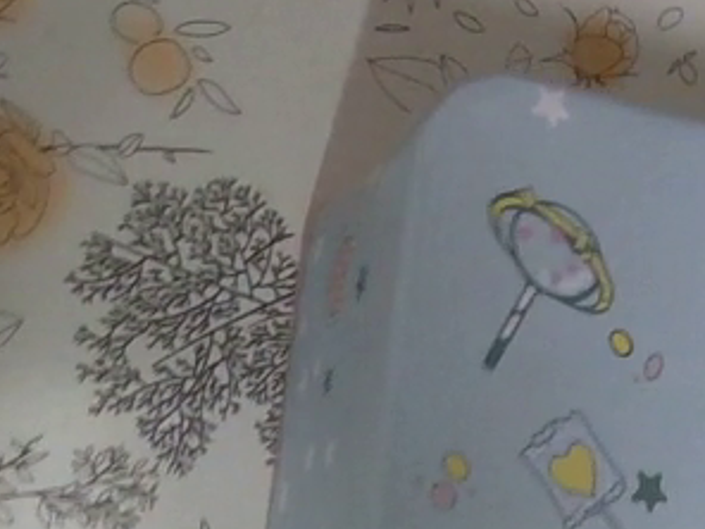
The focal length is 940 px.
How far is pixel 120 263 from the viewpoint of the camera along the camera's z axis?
186 millimetres

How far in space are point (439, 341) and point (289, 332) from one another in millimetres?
75

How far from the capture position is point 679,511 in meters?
0.13

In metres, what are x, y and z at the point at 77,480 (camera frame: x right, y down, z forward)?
(-0.053, 0.042, 0.177)

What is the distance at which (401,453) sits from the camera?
120mm

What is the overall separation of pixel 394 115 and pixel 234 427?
7.6cm

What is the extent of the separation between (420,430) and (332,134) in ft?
0.32

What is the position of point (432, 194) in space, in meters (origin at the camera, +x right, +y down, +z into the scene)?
(0.011, -0.009, 0.127)

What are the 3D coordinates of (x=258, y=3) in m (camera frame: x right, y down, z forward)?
(-0.020, -0.054, 0.202)

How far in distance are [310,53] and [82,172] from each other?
0.181 ft

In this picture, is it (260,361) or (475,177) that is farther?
(260,361)

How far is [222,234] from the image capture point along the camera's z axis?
0.19 m

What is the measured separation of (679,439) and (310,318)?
0.07 m

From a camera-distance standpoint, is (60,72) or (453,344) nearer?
(453,344)

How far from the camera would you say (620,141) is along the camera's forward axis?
137mm

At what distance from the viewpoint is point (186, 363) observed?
18.7 cm

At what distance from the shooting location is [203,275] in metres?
0.19

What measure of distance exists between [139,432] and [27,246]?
4.2 cm

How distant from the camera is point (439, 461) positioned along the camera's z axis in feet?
0.40

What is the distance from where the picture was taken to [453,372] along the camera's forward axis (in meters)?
0.12

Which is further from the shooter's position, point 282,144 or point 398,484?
point 282,144
